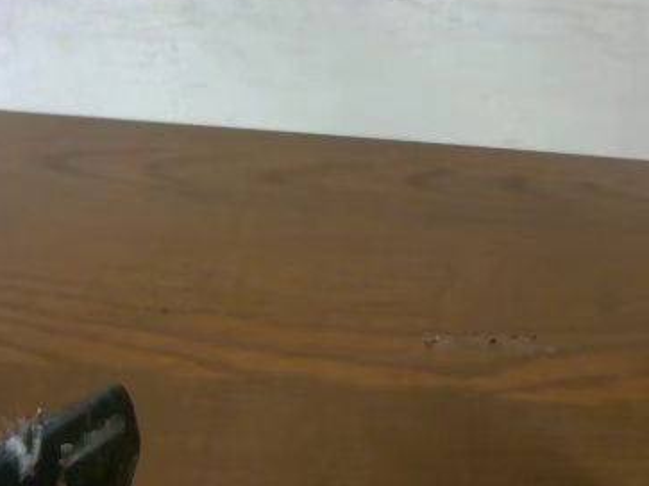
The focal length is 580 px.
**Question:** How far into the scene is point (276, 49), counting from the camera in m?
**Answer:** 0.555

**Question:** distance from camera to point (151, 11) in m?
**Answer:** 0.563

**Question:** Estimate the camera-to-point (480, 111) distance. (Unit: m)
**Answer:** 0.542

